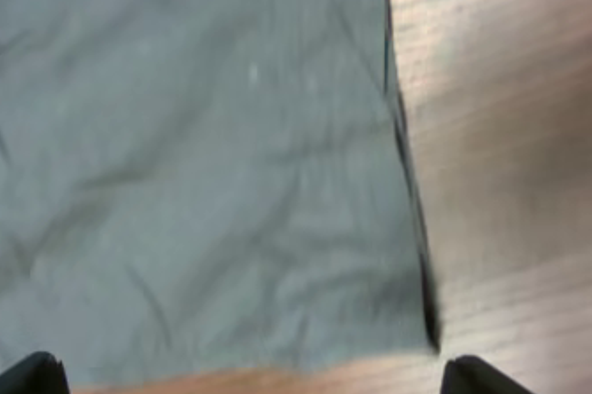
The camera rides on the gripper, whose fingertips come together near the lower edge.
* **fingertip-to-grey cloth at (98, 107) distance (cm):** 28.3
